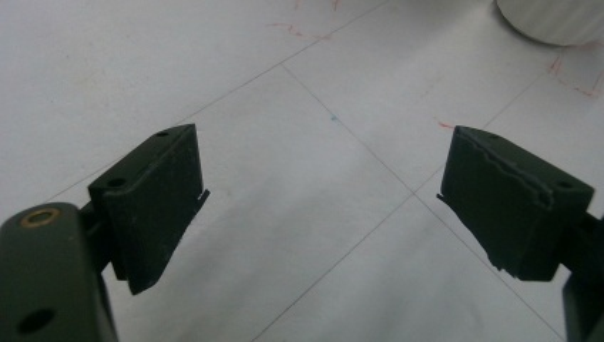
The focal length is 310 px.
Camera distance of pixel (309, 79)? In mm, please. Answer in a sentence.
In camera coordinates, pixel (309, 79) has a depth of 159 millimeters.
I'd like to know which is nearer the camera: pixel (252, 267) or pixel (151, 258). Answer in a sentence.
Out of pixel (252, 267) and pixel (151, 258), closest to the camera is pixel (151, 258).
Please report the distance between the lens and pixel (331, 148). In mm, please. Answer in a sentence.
The z-distance from the camera to pixel (331, 148) is 142 millimeters.
